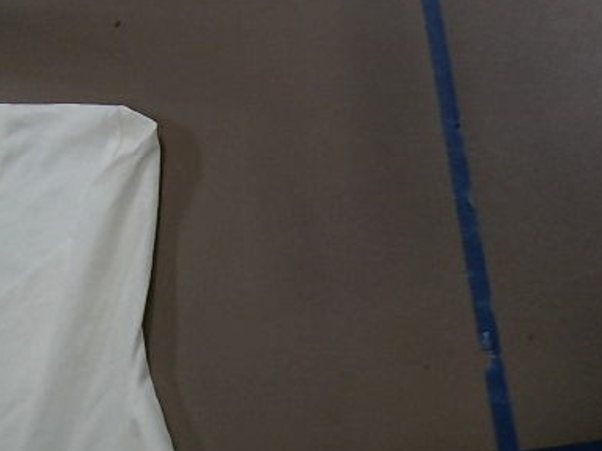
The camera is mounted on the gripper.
Which is the closer of the two, pixel (11,261) or pixel (560,426)? -> Pixel (560,426).
As seen in the photo, which lies farther from the camera: pixel (409,437) or pixel (426,10)? -> Pixel (426,10).
What distance separates pixel (172,450) from the camera? Round it. Don't use digits. -> Sixteen inches.
Could you tell me how far apart pixel (363,189) and pixel (560,426) really are? Round it. Don't use digits. -> Six inches.
Say the depth of pixel (480,8). Round it. Don't use digits. -> Sixteen inches.
